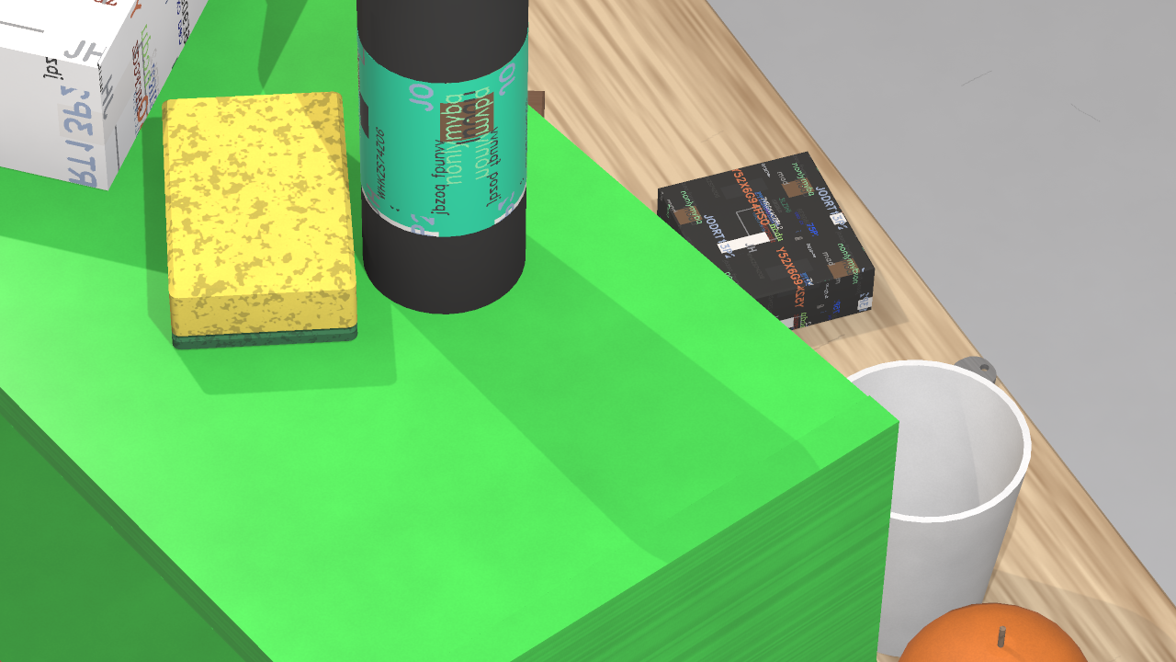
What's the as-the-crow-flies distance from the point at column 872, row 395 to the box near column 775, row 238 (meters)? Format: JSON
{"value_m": 0.16}

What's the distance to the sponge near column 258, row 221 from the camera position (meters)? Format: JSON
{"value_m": 1.69}

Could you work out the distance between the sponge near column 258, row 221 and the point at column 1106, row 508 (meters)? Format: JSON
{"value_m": 1.40}

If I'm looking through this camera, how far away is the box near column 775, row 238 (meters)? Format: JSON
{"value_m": 2.05}

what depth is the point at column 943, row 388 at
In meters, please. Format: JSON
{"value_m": 1.90}

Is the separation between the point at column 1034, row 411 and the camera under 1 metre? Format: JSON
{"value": false}

